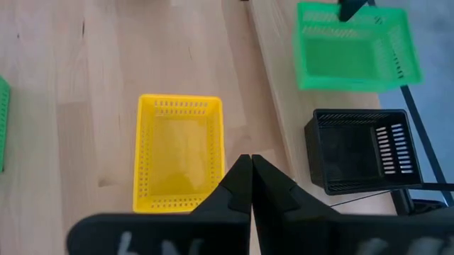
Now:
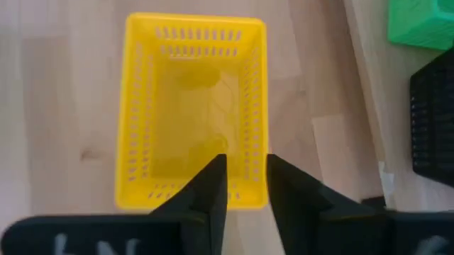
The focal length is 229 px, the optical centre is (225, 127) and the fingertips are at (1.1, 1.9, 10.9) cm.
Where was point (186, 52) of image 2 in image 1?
[173, 113]
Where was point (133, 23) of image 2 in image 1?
[142, 99]
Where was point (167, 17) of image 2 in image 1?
[163, 96]
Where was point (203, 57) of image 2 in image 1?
[183, 115]
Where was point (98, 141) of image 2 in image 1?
[110, 172]
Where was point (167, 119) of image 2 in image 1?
[159, 156]
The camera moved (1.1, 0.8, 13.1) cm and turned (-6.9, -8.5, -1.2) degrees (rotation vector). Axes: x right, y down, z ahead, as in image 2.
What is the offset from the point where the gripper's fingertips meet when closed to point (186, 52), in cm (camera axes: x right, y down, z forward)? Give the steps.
In image 1: (173, 113)
Lens distortion: small
Without the rotation = (173, 113) rotated by (6.9, 8.5, 1.2) degrees = (208, 85)
Parallax in y = 85 - 52 = 33 px
Pixels from centre = 85 - 127 = -42 px
Depth = (focal length * move down - pixels from centre * move ahead) / parallax = (229 * 0.8 - (-42) * 13.1) / 33 = (183.2 - (-550.2)) / 33 = 733.4 / 33 = 22.2 cm
Right of the camera = (x - centre x) * depth / focal length = (186 - 225) * 22.2 / 229 = -3.8 cm
Down from the camera = (y - centre y) * depth / focal length = (52 - 127) * 22.2 / 229 = -7.3 cm
Offset = (right, down, depth) - fingertips = (-3.8, -7.3, 22.2) - (1.1, 1.9, 10.9) = (-4.9, -9.2, 11.3) cm
Between the fingers? no
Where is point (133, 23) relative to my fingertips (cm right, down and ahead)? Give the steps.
In image 1: (142, 99)
Lens distortion: small
Without the rotation = (142, 99) rotated by (6.9, 8.5, 1.2) degrees = (178, 71)
Parallax in y = 71 - 23 = 48 px
Pixels from centre = 71 - 127 = -56 px
Depth = (focal length * move down - pixels from centre * move ahead) / parallax = (229 * 0.8 - (-56) * 13.1) / 48 = (183.2 - (-733.6)) / 48 = 916.8 / 48 = 19.1 cm
Right of the camera: about -7.8 cm
Down from the camera: about -8.8 cm
Offset = (right, down, depth) - fingertips = (-7.8, -8.8, 19.1) - (1.1, 1.9, 10.9) = (-8.9, -10.7, 8.2) cm
Between the fingers? no
